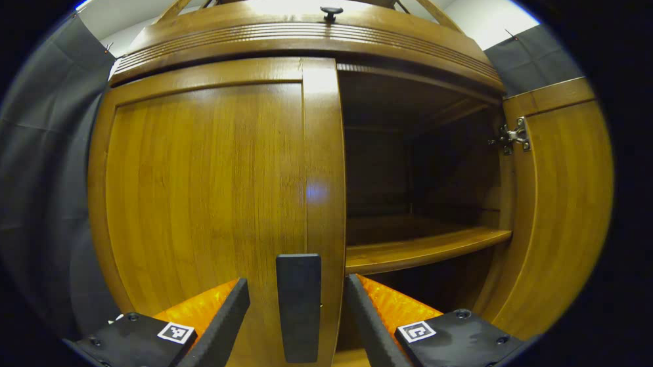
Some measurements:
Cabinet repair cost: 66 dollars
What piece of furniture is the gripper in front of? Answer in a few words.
A wooden cabinet
Estimate depth: the single shelf seen at (423, 247).
0.222 meters.
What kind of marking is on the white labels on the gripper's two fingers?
The labels have black and white square marker patterns that look like small codes.
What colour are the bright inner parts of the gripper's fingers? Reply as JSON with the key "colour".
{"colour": "orange"}
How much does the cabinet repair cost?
The cabinet repair costs 66 dollars.
